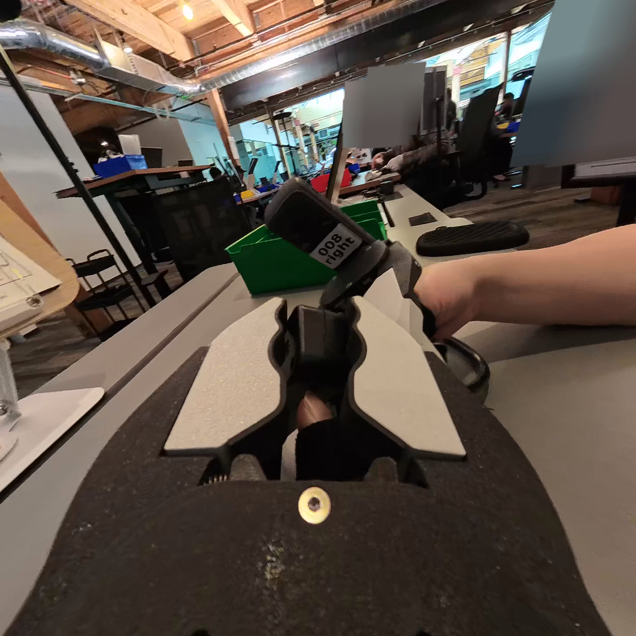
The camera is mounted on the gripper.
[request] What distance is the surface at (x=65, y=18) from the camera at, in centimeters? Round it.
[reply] Roughly 345 cm
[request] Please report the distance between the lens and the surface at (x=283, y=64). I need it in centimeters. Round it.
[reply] Roughly 496 cm
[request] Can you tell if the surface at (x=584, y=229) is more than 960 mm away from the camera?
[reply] Yes
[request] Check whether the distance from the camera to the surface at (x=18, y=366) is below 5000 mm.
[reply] Yes
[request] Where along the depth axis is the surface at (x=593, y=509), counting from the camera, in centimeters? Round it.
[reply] Roughly 14 cm
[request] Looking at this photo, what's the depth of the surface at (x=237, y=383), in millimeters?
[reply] Roughly 79 mm
